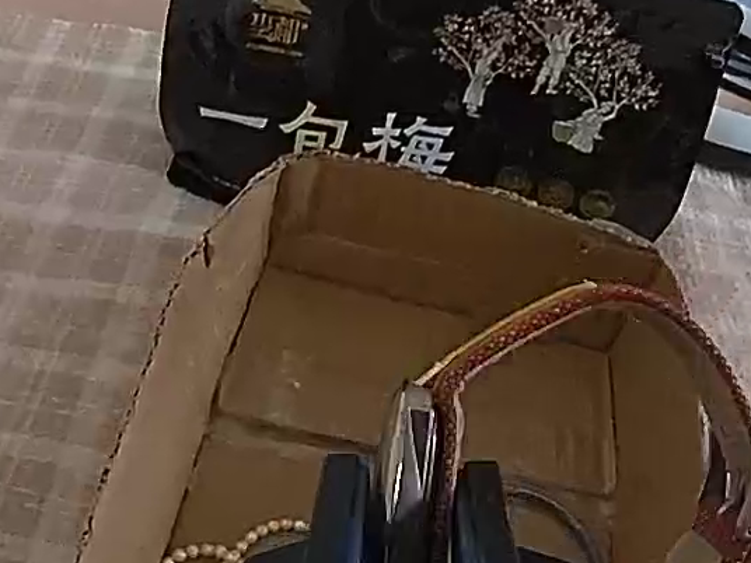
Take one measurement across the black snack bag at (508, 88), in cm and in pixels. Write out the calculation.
Actual size ≈ 23.3 cm
Opposite edges: (166, 32), (707, 121)
Apparent size = √((707 − 166)² + (121 − 32)²) = 548 px
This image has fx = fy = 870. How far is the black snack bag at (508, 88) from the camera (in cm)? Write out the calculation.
Distance from the camera = focal length × actual size ÷ apparent size = 870 × 23.3 ÷ 548 = 37.0 cm
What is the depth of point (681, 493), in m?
0.270
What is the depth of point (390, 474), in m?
0.115
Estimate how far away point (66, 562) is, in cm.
25.4
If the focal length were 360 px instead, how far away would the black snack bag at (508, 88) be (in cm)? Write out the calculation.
Distance from the camera = focal length × actual size ÷ apparent size = 360 × 23.3 ÷ 548 = 15.3 cm
